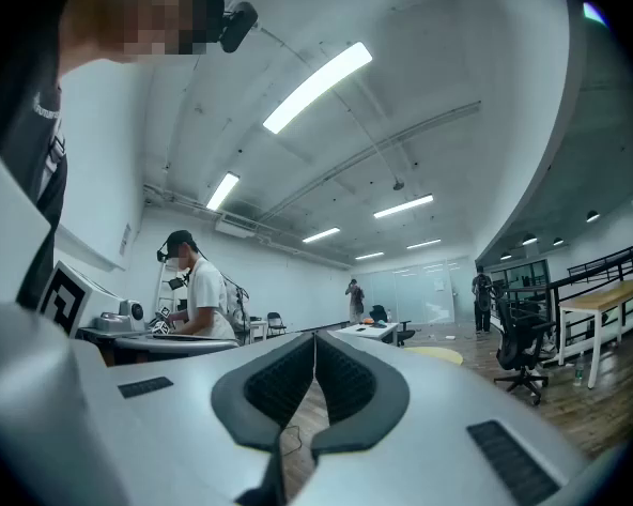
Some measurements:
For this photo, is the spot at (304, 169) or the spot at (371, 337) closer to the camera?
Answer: Closer: the spot at (371, 337)
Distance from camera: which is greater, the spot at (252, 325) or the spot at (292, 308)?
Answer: The spot at (292, 308), it's more distant.
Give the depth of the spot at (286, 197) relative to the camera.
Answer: 3.61 meters, roughly.
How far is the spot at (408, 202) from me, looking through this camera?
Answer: Estimated at 2.77 meters.
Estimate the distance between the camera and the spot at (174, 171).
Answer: That's 2.39 meters.
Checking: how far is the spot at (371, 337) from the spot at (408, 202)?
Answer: I get 2.49 meters.
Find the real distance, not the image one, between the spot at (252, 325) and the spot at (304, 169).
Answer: Close to 3.02 meters.
